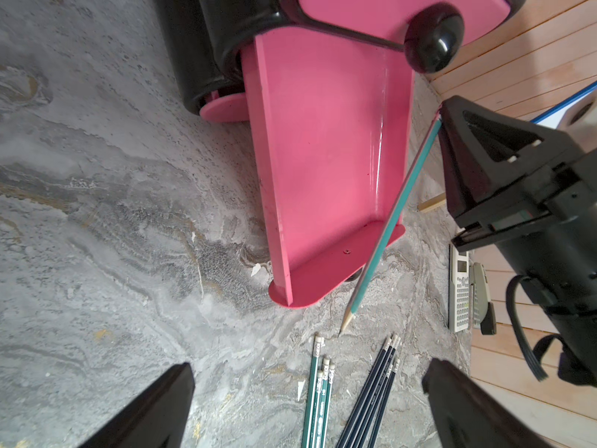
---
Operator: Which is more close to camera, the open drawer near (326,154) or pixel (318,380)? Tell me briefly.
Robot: The open drawer near (326,154), I think.
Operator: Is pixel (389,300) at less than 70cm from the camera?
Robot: Yes.
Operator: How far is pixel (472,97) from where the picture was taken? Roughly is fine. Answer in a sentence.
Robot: The camera is 55cm from pixel (472,97).
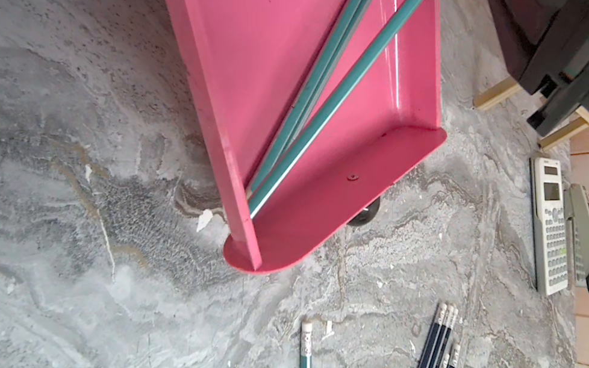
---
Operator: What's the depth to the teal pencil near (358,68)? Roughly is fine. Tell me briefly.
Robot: Estimated at 20cm.
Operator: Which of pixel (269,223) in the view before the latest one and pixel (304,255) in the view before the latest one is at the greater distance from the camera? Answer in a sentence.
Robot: My answer is pixel (304,255) in the view before the latest one.
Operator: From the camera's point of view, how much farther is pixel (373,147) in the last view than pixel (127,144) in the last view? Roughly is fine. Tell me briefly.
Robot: Roughly 6cm farther from the camera.
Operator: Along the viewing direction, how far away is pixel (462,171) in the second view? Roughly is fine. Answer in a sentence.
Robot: Its depth is about 40cm.
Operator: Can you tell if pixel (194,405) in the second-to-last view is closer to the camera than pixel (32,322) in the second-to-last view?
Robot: No.
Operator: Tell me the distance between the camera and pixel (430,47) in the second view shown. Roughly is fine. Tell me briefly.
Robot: Roughly 25cm.
